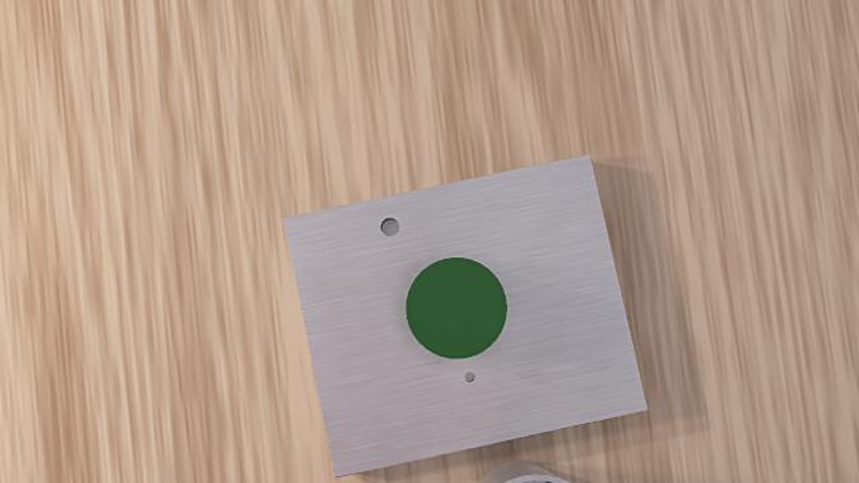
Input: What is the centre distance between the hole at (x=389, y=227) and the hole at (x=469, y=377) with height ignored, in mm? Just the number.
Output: 100
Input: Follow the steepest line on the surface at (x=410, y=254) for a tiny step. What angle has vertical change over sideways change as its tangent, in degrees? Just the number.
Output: 0
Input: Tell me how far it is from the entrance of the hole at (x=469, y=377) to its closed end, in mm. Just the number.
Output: 6
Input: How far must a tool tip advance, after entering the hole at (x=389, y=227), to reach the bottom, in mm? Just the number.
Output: 13
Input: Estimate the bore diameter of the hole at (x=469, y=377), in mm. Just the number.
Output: 6
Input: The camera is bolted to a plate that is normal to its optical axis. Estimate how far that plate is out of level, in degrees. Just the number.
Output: 4
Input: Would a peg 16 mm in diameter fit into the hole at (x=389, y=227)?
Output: no
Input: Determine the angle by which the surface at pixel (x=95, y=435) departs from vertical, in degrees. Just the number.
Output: 90
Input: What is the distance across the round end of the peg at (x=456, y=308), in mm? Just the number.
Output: 55
